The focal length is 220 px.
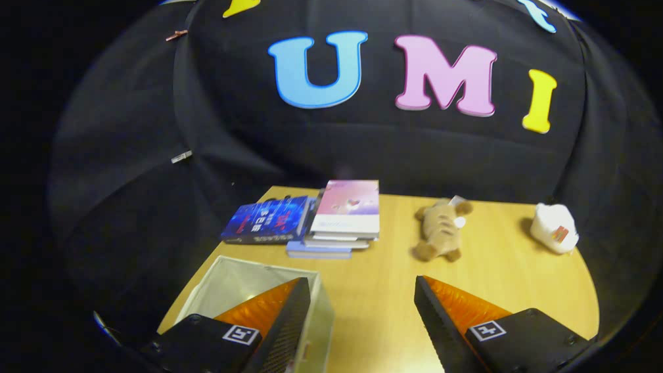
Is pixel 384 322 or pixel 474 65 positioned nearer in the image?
pixel 384 322

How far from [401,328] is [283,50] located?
93.1cm

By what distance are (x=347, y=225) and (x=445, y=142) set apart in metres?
0.467

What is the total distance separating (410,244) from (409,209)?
177 millimetres

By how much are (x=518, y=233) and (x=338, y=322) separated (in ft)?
1.937

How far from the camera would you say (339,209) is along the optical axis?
553 millimetres

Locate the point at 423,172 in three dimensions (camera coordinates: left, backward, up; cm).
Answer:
(-32.4, -71.6, 6.1)

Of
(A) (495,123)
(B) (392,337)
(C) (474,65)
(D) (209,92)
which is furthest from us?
(D) (209,92)

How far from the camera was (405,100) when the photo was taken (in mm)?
605

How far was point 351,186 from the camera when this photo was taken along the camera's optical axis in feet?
2.172

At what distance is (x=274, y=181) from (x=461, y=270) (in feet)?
2.544

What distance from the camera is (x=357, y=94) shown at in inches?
24.83

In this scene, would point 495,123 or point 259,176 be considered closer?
point 495,123

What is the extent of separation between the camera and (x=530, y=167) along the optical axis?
23.29 inches

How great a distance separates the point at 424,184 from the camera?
2.416 ft

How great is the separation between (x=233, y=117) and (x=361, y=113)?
0.503m

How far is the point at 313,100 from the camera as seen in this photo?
66.4 centimetres

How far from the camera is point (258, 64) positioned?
622mm

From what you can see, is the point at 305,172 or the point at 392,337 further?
the point at 305,172

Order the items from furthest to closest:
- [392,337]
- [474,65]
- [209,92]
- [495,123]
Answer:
[209,92] → [495,123] → [474,65] → [392,337]

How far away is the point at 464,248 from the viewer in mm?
467

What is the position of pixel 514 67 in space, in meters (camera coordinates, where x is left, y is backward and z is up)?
(-0.615, -0.433, 0.516)

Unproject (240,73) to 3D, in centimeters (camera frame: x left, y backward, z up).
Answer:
(35.9, -65.0, 48.4)
